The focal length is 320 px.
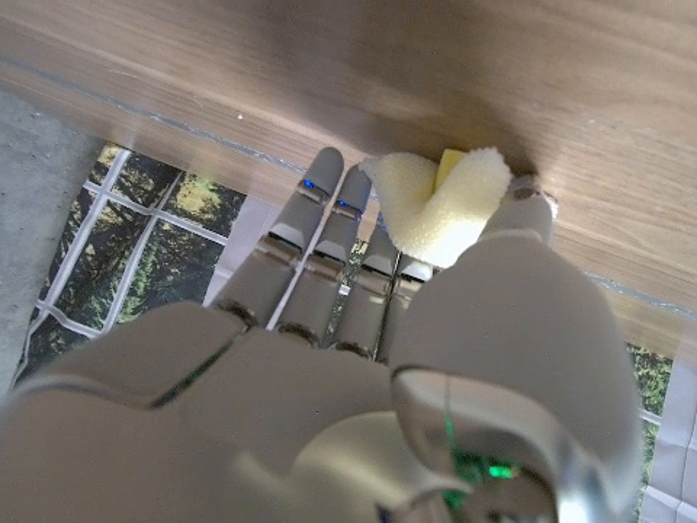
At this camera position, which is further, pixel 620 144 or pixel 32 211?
pixel 32 211

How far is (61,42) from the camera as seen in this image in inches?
8.87

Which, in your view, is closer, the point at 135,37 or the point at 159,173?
the point at 135,37

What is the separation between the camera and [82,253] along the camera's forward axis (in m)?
0.60

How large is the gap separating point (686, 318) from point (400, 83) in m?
0.28

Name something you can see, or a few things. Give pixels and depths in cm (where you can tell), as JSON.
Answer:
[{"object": "pale yellow sponge", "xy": [436, 207]}, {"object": "small yellow block", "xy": [450, 154]}, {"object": "wooden table", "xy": [680, 131], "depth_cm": 7.5}]

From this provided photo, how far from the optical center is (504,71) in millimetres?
86

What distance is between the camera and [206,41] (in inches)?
5.70

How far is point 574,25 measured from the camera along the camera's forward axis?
0.07 metres

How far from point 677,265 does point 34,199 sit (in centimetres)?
81.4

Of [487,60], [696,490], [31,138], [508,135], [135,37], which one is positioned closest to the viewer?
[487,60]

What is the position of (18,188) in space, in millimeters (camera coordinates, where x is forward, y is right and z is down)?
(585, -502, -103)

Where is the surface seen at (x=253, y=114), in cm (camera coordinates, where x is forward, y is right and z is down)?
(20.0, -5.3, -7.9)

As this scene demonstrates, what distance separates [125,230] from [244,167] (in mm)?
368

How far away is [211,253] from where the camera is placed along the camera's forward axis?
557 millimetres

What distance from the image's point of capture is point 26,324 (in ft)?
1.97

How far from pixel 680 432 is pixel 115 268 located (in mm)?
890

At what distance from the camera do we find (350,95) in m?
0.13
